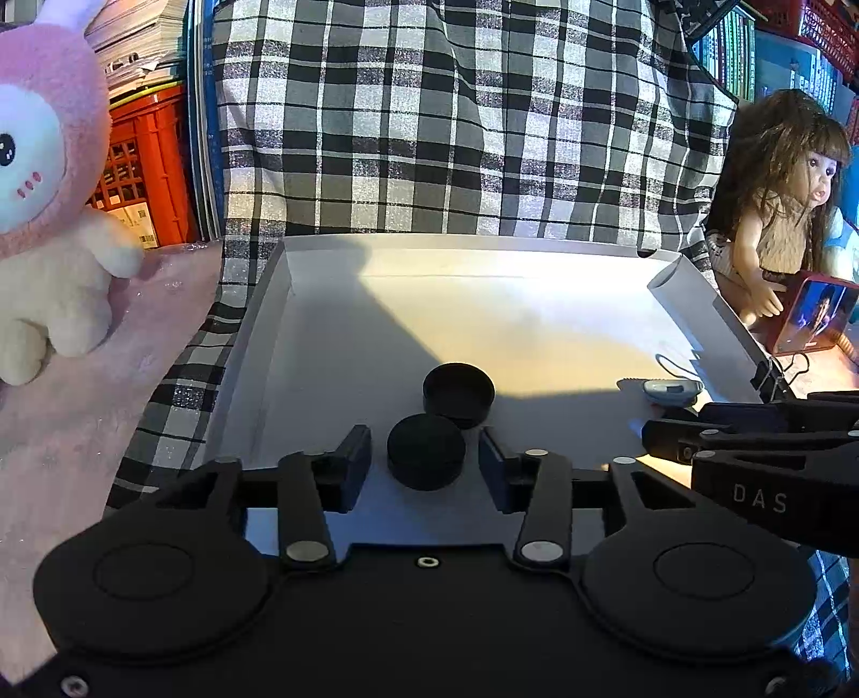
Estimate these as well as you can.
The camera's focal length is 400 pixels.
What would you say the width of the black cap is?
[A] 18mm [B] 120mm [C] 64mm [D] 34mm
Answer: [D]
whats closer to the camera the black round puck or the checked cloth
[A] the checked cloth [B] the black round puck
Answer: [B]
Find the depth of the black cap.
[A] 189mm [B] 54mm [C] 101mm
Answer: [A]
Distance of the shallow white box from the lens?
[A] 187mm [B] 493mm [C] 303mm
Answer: [A]
